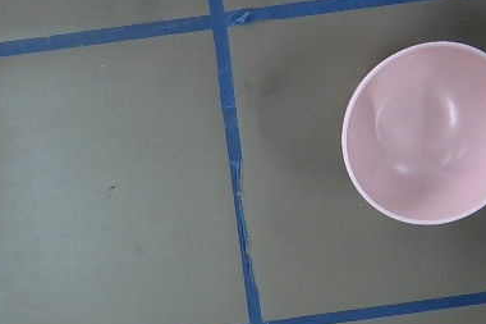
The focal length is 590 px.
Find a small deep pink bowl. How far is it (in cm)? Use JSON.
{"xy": [435, 126], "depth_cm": 43.3}
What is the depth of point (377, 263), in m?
0.460
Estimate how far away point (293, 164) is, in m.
0.439
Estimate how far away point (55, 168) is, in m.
0.432
